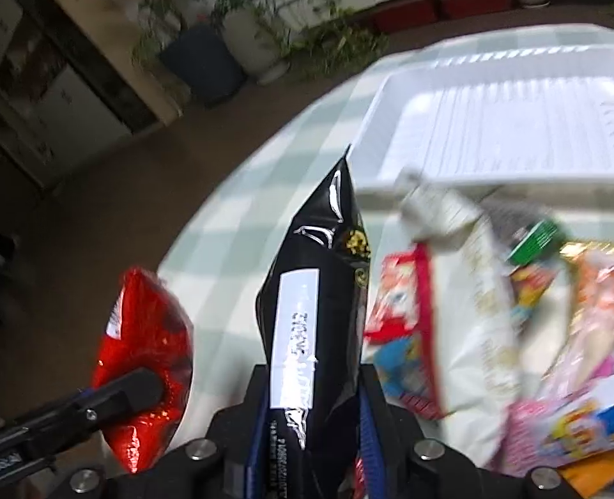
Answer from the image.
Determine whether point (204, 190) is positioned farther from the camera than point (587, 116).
yes

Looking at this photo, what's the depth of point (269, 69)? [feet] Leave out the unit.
6.8

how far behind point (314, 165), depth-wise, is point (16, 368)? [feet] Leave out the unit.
5.0

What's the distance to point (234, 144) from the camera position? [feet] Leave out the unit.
6.0

